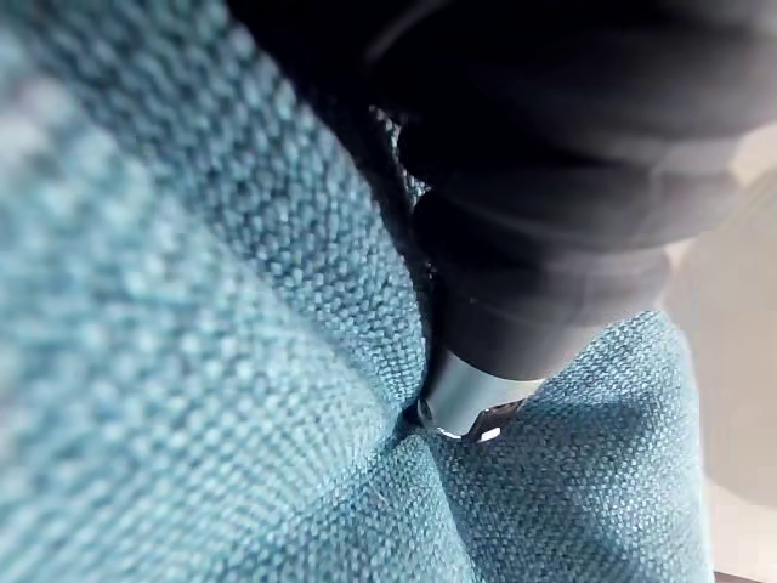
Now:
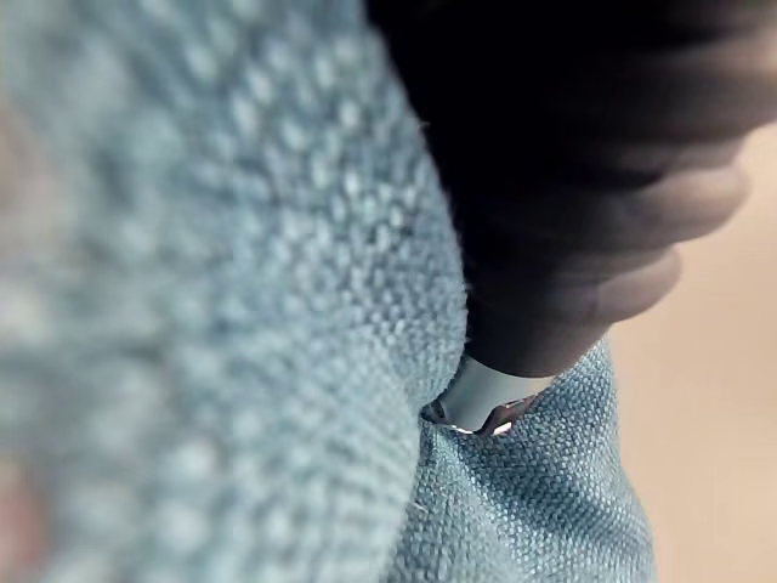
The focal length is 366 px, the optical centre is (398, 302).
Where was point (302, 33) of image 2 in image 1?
out of view
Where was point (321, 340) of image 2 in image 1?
out of view
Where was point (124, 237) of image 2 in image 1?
out of view
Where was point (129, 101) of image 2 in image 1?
out of view
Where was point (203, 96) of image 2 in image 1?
out of view
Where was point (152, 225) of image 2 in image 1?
out of view
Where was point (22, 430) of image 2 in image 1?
out of view
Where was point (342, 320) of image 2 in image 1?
out of view
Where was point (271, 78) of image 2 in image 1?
out of view
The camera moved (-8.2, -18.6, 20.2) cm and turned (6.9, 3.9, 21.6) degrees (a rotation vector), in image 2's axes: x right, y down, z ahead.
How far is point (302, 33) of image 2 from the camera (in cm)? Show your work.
Same point in image 1: out of view, so can't triangulate
Depth ≈ 5.0 cm
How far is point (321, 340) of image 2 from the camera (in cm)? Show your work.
Same point in image 1: out of view, so can't triangulate
Depth ≈ 6.2 cm
